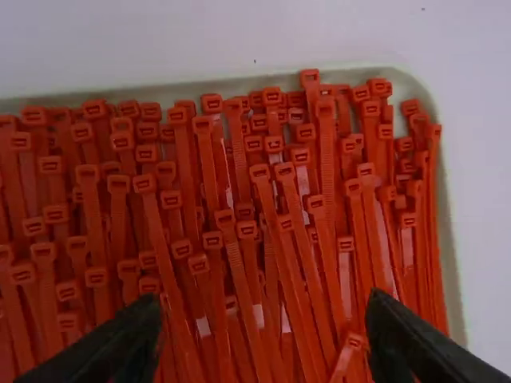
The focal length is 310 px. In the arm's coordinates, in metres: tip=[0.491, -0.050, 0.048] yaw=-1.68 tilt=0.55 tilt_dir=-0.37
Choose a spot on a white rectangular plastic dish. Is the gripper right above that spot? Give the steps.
White rectangular plastic dish: at (407, 85)
Where the gripper would land: (246, 275)
Error right in the image: about 0.090 m
Error up in the image: about 0.098 m
Image right, in the arm's axes = (cos(yaw), sin(yaw)) = (cos(-1.68), sin(-1.68)) = (-0.109, -0.994)
Image up, in the arm's axes = (-sin(yaw), cos(yaw)) = (0.994, -0.109)
Move = error right * image right + error up * image up = 0.090 * (-0.109, -0.994) + 0.098 * (0.994, -0.109) = (0.088, -0.100) m
New position = tip + move = (0.491, -0.050) + (0.088, -0.100) = (0.579, -0.150) m
Length of the move = sqrt(0.088^2 + (-0.100)^2) = 0.133 m
Lined up (within 0.02 m)? 0.133 >= 0.02, so no
